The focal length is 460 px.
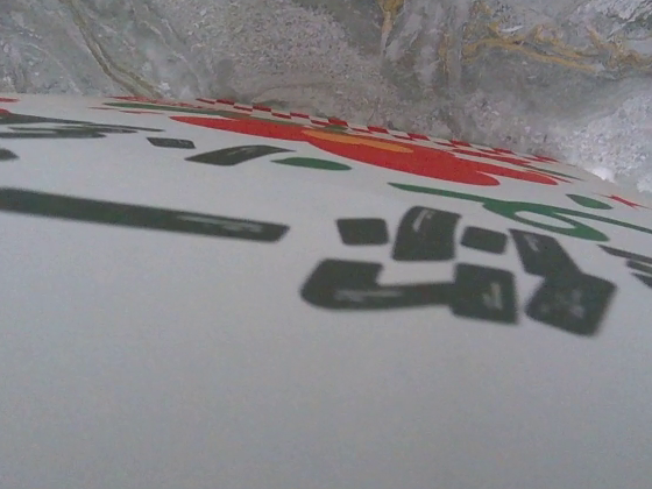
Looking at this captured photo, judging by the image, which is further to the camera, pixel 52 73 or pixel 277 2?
pixel 52 73

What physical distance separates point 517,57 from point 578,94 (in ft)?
0.120

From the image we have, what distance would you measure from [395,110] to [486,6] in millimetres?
67

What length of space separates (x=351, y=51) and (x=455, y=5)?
5.8 centimetres

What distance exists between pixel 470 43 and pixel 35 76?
26.8 centimetres

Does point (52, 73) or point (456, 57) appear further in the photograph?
point (52, 73)

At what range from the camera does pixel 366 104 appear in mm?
254

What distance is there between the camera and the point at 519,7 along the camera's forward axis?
223mm

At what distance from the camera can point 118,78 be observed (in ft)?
0.925

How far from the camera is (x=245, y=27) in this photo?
0.841ft

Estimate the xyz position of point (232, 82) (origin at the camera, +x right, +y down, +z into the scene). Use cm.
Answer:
(-5.5, -9.5, 26.7)

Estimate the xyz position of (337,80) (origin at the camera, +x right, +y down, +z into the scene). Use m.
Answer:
(0.006, -0.091, 0.254)

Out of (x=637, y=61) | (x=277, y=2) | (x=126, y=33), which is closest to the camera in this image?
(x=637, y=61)

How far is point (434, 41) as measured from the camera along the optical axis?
0.777ft

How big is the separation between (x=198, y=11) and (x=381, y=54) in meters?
0.108

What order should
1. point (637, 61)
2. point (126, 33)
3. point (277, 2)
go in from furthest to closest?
point (126, 33), point (277, 2), point (637, 61)

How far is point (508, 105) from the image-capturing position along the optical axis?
238 millimetres

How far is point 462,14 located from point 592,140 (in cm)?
9.4

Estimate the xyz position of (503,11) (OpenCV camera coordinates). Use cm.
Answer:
(9.0, -11.8, 22.6)

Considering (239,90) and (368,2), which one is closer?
(368,2)

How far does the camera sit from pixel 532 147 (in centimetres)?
24.1

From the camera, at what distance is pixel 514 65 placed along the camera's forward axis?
0.760ft

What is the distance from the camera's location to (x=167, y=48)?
0.270 m
